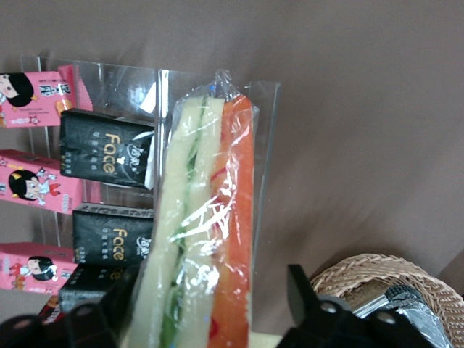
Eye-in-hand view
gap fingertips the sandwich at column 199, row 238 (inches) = 1.4
